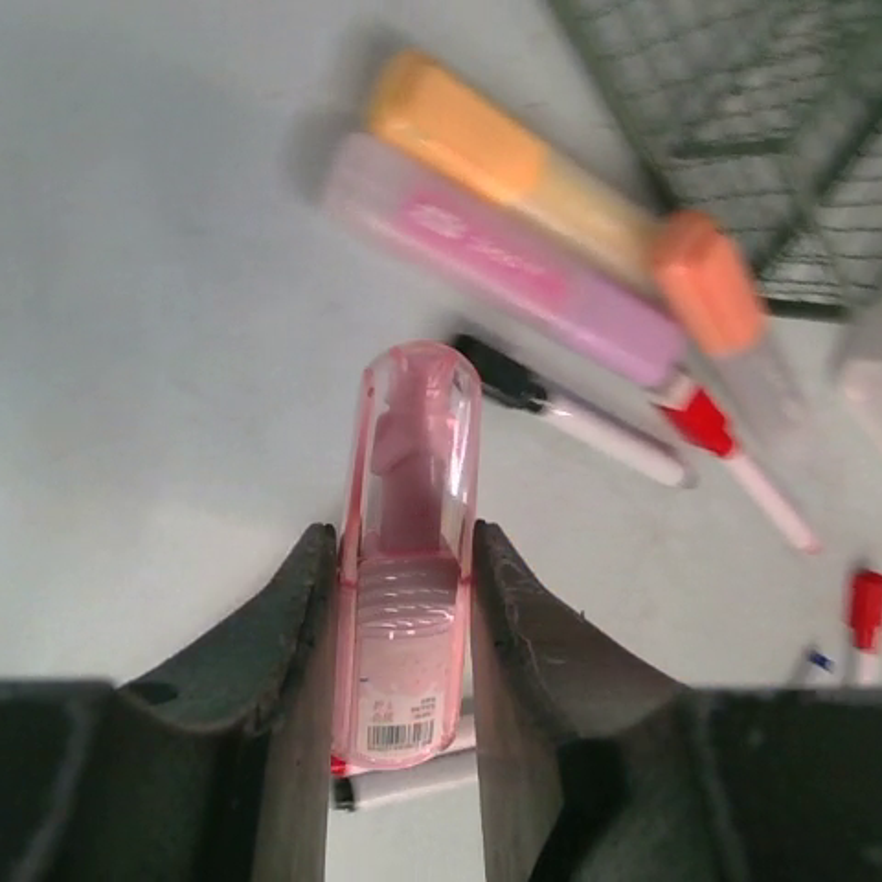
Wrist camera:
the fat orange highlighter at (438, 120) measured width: 20 millimeters
